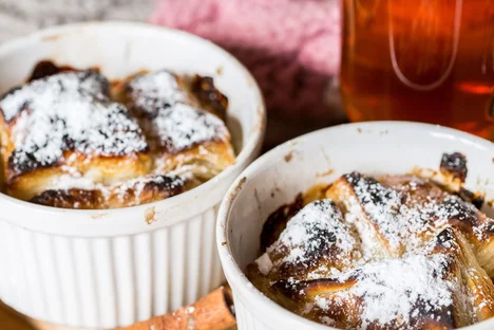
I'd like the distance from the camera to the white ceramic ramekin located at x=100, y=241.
About 17.4 inches
